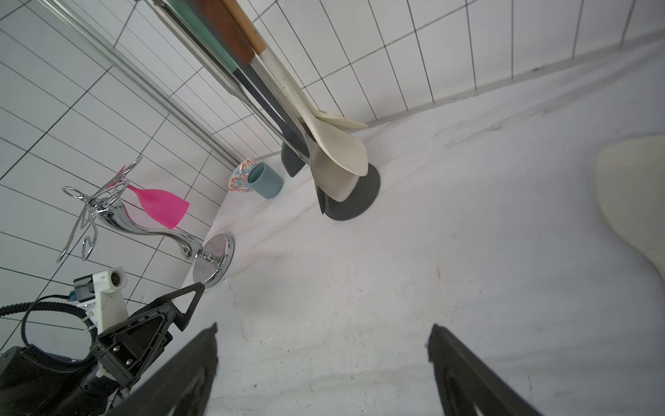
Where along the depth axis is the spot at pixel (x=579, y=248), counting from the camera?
I'd estimate 25.6 centimetres.

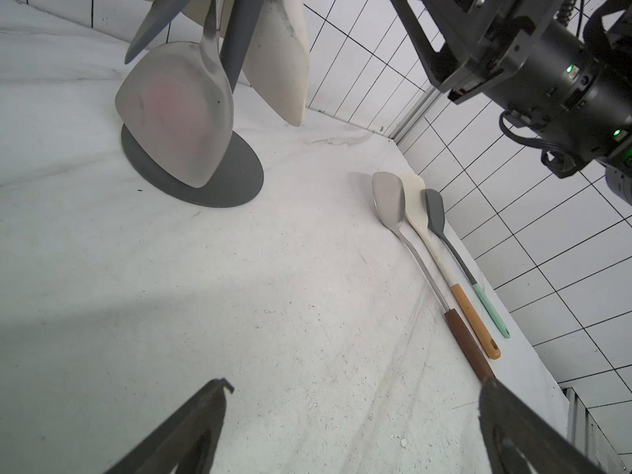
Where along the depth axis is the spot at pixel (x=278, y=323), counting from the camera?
I'd estimate 25.0 centimetres.

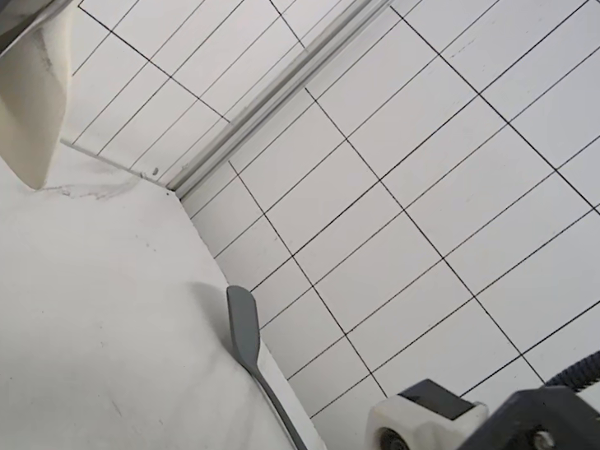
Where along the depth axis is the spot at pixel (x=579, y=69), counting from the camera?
I'd estimate 76.1 centimetres.

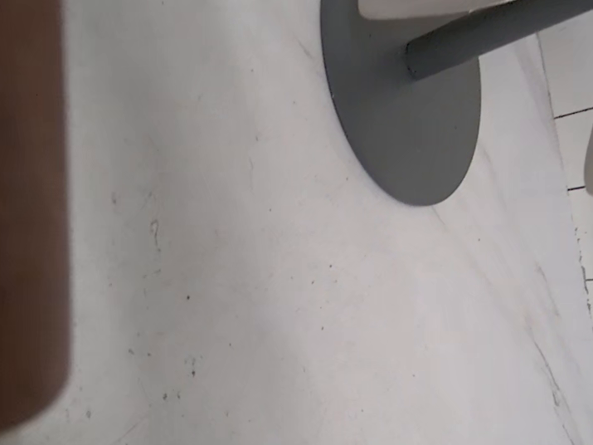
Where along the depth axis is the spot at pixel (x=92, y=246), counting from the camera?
I'd estimate 17.7 centimetres.

